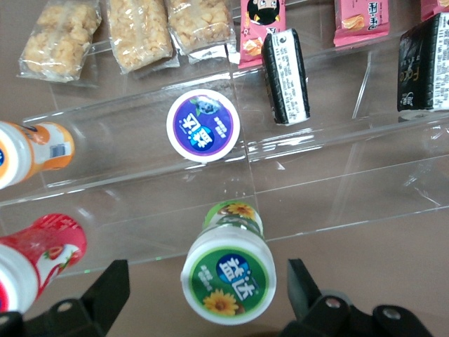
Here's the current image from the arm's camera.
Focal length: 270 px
How far must I translate sideways so my jaws align with the green gum at <229, 274>? Round it. Answer in a sentence. -> The left/right displacement of the green gum at <229, 274> relative to the tool tip is 1 cm right.
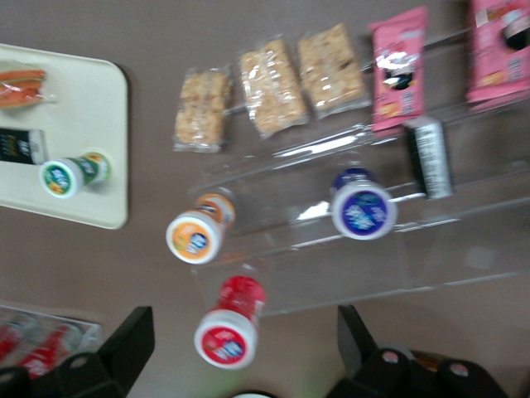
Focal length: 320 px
How far must I translate sideways so my jaws align with the green gum at <71, 176>? Round it. Answer in a sentence. -> The left/right displacement of the green gum at <71, 176> relative to the tool tip is 26 cm left.
